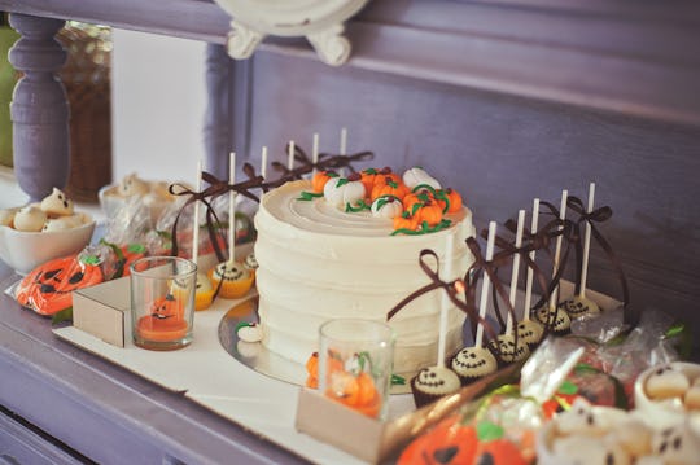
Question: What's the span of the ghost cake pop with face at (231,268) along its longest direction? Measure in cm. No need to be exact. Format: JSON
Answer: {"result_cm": 15}

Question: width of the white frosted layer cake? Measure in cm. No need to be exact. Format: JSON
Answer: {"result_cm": 19}

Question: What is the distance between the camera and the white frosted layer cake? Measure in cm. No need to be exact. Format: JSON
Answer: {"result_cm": 116}

